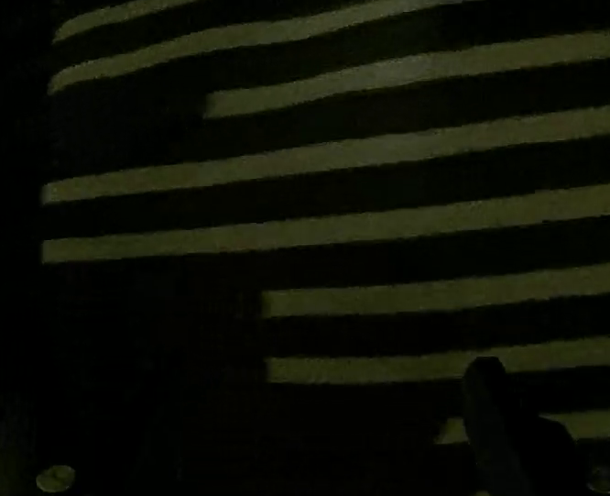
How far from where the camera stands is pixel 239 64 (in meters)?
0.183

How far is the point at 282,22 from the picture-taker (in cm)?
17.8

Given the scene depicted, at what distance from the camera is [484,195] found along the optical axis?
148mm

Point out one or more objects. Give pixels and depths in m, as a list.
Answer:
- dark striped garment (514, 196): 0.145 m

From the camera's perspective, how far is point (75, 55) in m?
0.193

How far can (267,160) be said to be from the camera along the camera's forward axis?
180 mm

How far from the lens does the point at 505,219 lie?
14.6 centimetres
